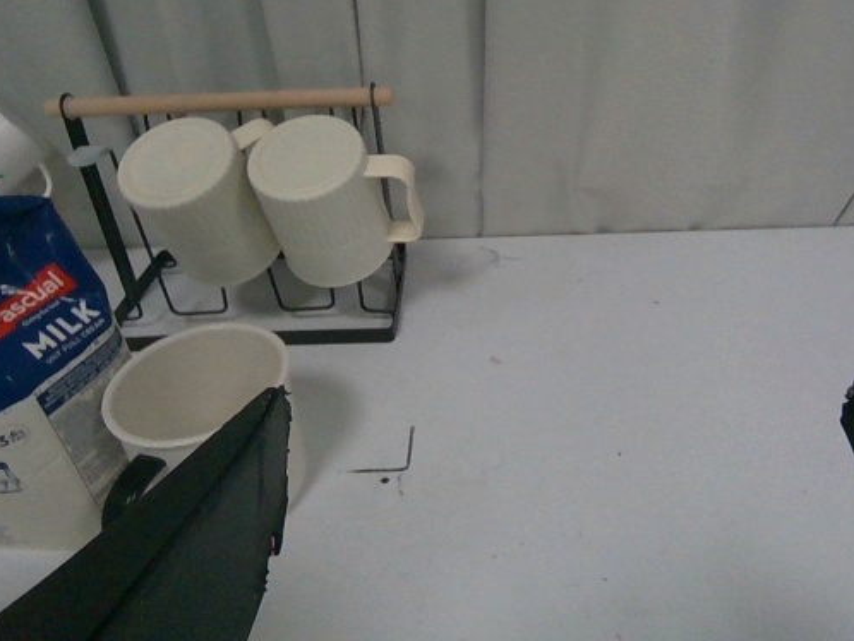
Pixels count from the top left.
- Where does the milk near 23,365 sit, left or right, with respect to the gripper?
- left
- Left of the end effector or right of it, where's the cup near 192,383?
- left
- Along the gripper's pointing direction, how far is the fingertip plane from the cup near 192,383?
- 228 millimeters
